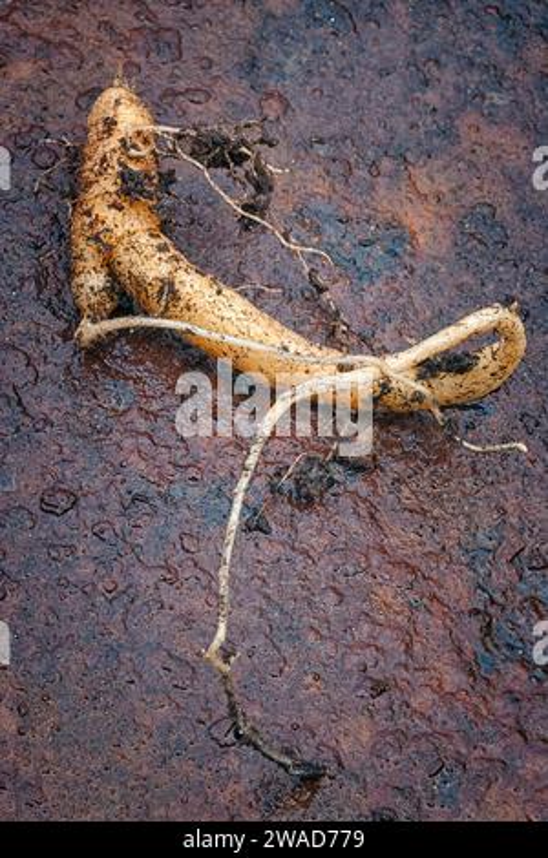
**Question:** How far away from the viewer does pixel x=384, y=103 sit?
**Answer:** 50.3 centimeters.

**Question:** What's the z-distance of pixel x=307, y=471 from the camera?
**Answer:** 43.1 centimeters.

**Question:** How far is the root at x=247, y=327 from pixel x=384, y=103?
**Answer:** 11.0 centimeters.

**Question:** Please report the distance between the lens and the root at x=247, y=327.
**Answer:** 44.4 centimeters.

